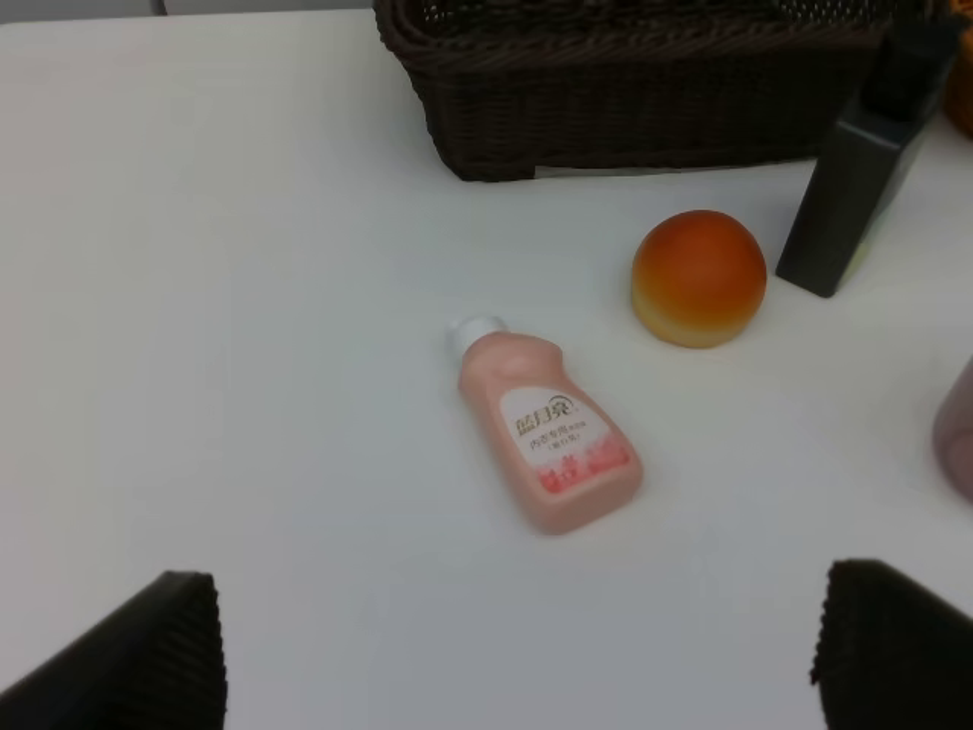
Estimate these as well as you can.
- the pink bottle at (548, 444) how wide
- 5.0 centimetres
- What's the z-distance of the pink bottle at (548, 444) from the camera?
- 40.7 centimetres
